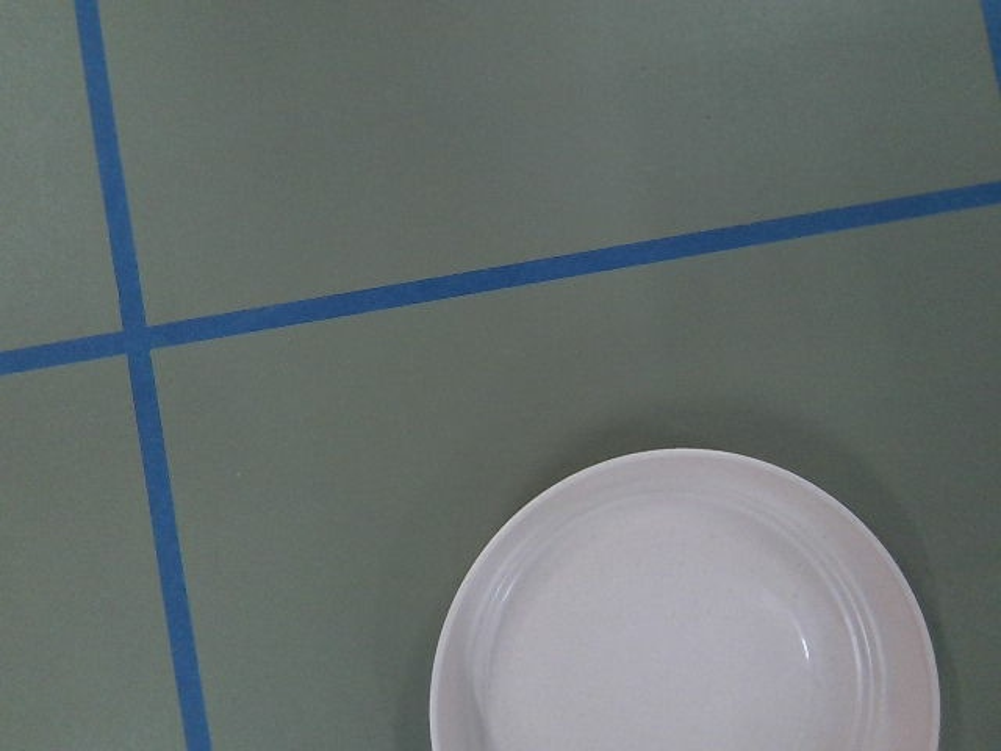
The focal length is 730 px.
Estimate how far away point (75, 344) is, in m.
0.31
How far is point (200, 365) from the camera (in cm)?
31.5
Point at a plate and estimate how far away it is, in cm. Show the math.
Pixel: (682, 598)
Edges: (454, 600), (915, 600)
Size in the image = 915 − 454 = 461 px
Real size ≈ 18.6 cm
Depth = focal length × real size / size in the image = 730 × 18.6 / 461 = 29.5 cm
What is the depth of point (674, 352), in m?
0.32
